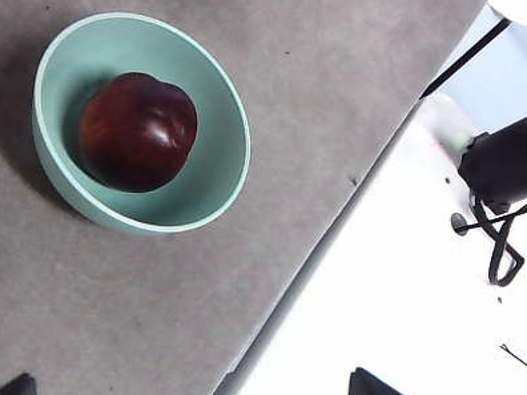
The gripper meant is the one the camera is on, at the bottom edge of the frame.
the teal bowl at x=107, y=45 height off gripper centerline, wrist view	Up 0.056 metres
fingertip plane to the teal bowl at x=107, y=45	0.251 metres
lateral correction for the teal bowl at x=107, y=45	Left
